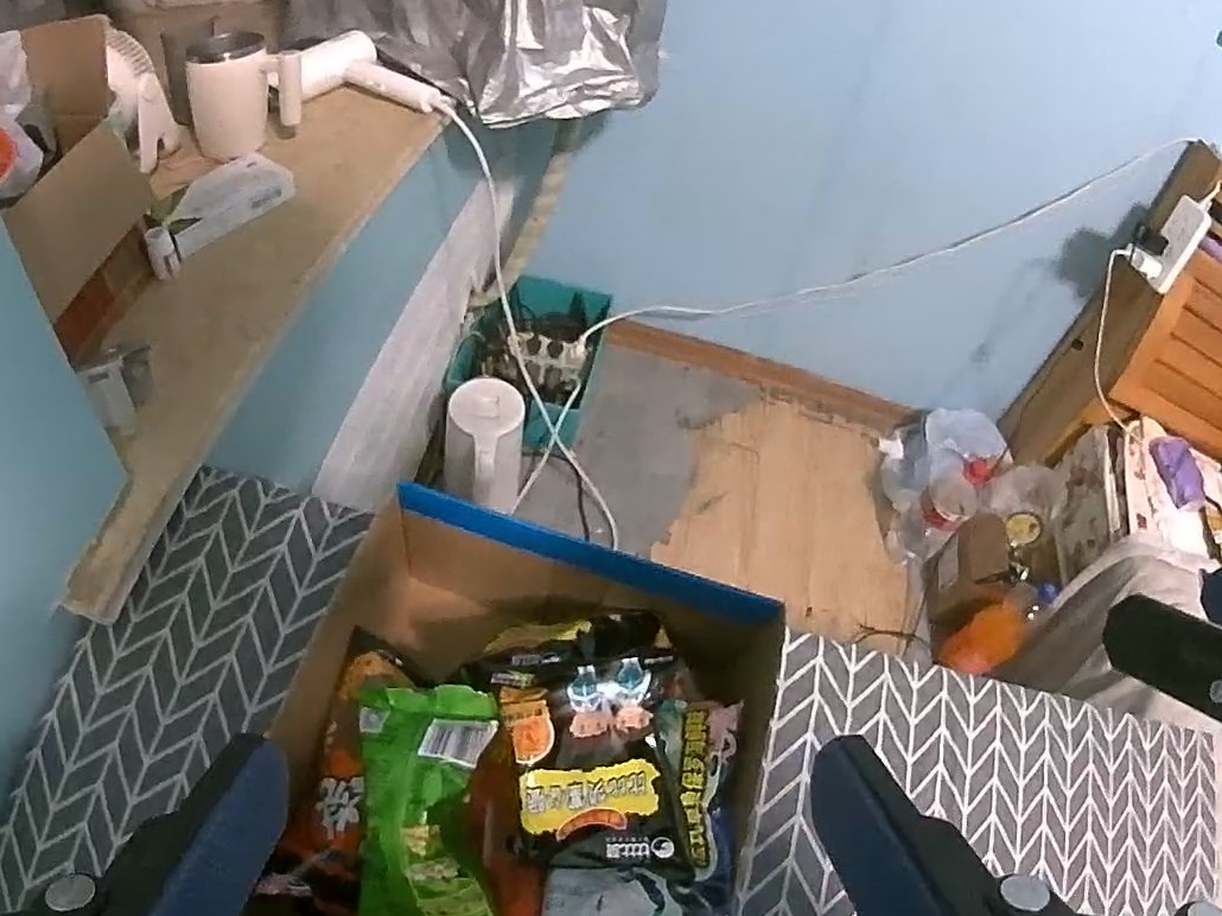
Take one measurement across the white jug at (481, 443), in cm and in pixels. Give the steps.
Real size ≈ 12.4 cm
Opposite edges: (445, 441), (520, 446)
Size in the image = √((520 - 445)² + (446 - 441)²) = 75 px
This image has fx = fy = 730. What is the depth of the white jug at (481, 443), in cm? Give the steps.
Depth = focal length × real size / size in the image = 730 × 12.4 / 75 = 120.7 cm
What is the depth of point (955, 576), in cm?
124.6
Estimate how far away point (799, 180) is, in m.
1.15
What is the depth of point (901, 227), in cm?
116.3
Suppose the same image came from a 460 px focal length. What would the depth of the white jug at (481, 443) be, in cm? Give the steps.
Depth = focal length × real size / size in the image = 460 × 12.4 / 75 = 76.1 cm
